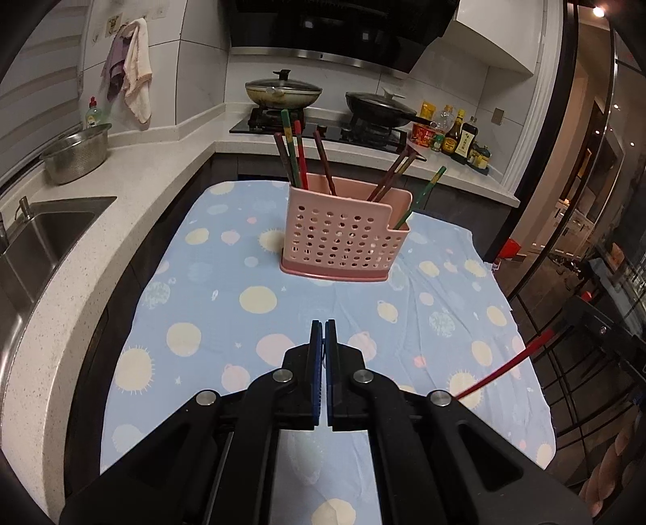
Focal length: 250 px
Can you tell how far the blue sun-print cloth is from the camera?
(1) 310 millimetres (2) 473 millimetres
1
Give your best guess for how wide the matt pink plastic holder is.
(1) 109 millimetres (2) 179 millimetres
2
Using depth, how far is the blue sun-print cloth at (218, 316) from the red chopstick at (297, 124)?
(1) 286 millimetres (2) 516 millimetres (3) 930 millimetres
1
